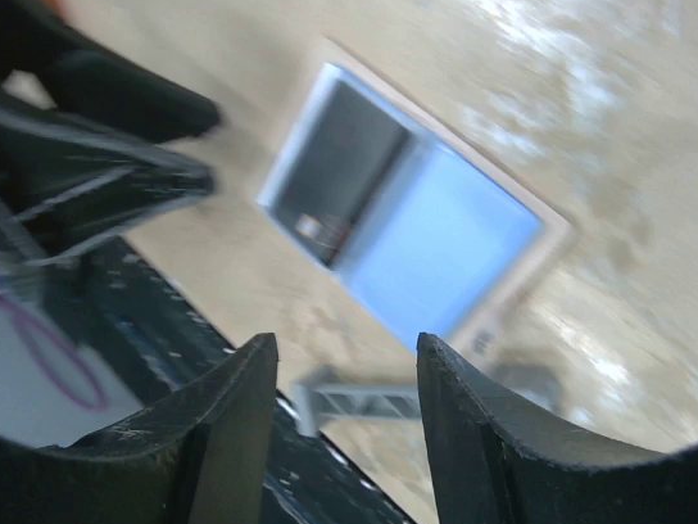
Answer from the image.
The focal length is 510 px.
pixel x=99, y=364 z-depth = 420 mm
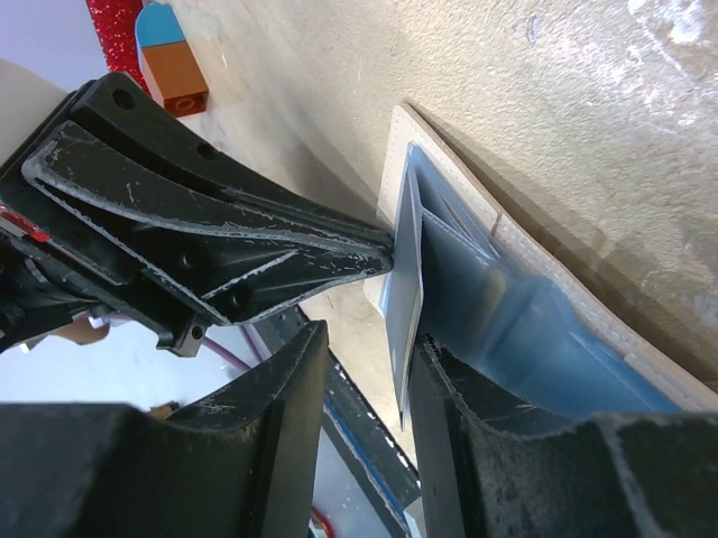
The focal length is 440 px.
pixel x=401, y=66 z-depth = 138 mm
